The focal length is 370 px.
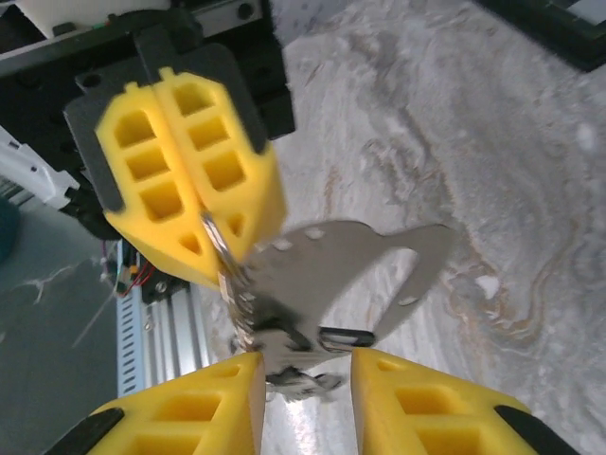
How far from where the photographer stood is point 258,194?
4.12 inches

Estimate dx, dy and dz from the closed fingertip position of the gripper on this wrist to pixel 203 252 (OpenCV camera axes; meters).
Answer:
(-0.029, -0.029, 0.008)

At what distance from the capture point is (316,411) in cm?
33.8

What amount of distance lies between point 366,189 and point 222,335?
23.5 centimetres

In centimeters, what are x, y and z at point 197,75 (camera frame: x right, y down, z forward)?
(-3.2, -4.6, 11.0)

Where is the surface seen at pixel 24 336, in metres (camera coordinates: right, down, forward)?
(-0.427, 0.166, 0.558)

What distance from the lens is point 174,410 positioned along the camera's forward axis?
71 millimetres

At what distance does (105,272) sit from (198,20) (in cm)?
51.1

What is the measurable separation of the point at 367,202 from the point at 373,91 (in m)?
0.18

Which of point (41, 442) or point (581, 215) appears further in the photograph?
point (41, 442)

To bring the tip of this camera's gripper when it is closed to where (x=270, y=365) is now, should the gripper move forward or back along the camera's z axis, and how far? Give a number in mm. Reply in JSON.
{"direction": "forward", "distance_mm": 27}

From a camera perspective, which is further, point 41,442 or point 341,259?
point 41,442

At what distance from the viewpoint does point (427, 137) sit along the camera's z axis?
0.43 meters

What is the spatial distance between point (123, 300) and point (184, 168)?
474 mm

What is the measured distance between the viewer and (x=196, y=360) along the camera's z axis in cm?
41.6

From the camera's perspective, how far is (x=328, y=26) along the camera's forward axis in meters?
0.62

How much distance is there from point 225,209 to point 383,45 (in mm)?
529

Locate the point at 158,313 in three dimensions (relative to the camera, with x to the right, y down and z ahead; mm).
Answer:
(-187, 109, 472)

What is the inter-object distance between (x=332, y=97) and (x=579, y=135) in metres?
0.30

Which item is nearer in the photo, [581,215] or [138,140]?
[138,140]

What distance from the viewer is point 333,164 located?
1.549 feet

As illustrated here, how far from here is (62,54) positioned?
11.1cm

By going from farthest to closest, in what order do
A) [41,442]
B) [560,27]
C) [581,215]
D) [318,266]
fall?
[41,442] > [560,27] > [581,215] > [318,266]

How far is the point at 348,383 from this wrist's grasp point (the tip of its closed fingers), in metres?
0.27

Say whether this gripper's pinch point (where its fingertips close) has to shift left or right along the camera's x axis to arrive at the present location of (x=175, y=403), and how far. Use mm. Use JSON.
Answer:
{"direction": "left", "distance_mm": 26}

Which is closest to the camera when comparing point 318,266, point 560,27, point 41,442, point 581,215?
point 318,266

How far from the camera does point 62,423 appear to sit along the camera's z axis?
45.1cm
